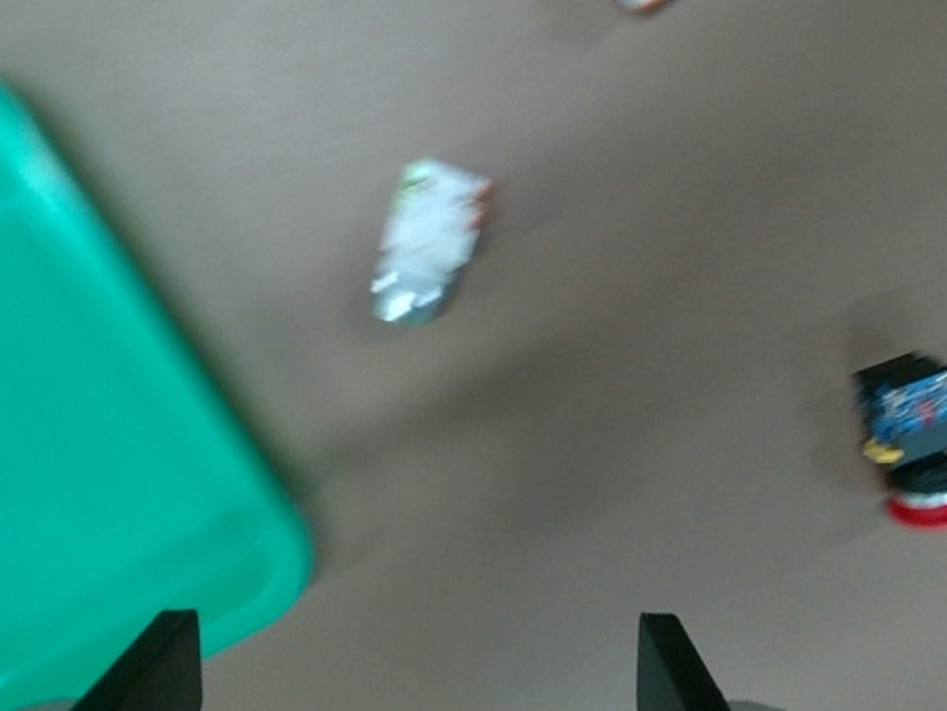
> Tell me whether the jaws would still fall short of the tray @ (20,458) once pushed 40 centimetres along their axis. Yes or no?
no
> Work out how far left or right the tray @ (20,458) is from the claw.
19.2 centimetres left, approximately.
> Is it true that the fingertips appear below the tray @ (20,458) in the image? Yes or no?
Yes.
